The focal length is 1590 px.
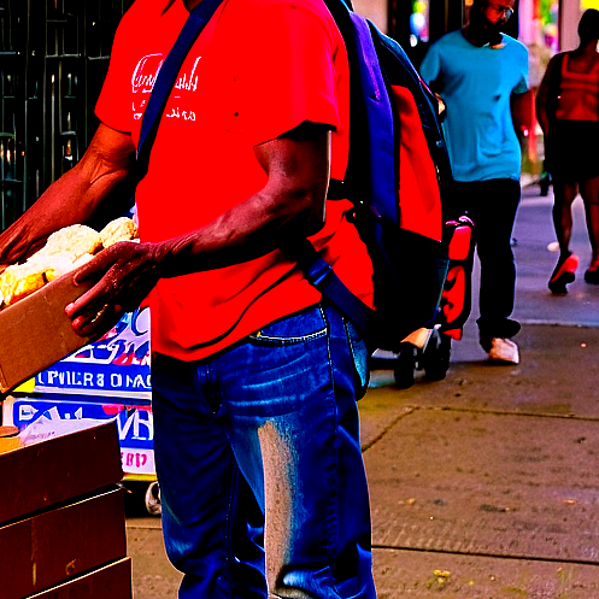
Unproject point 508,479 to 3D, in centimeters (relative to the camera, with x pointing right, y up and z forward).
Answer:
(86, -75, 660)

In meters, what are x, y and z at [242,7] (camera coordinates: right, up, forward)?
(-0.11, 0.56, 3.05)

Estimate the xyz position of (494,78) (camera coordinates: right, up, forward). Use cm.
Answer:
(106, 120, 869)

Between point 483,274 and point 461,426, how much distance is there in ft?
5.24

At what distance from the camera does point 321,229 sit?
314 cm

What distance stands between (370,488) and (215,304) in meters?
3.31

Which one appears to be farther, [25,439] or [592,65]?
[592,65]

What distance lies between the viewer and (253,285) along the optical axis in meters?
3.14

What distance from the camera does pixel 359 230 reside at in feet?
10.8

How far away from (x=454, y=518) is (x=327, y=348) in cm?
296

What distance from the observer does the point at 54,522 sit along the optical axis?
10.8 feet

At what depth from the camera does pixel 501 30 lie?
28.9ft

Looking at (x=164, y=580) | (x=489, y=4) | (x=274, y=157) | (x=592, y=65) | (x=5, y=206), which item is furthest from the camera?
(x=592, y=65)

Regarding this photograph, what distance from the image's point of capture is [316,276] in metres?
3.19

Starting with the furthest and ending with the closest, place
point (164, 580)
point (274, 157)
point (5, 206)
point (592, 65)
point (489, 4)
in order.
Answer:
point (592, 65)
point (489, 4)
point (5, 206)
point (164, 580)
point (274, 157)

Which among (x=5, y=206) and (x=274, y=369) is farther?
(x=5, y=206)

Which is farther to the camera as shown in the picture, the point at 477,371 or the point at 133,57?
the point at 477,371

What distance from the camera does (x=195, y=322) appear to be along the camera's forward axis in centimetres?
320

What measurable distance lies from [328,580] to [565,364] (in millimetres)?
5954

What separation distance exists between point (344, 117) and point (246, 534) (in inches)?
37.3

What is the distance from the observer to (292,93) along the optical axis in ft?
9.65

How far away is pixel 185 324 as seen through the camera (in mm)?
3221

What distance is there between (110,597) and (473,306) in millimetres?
7738
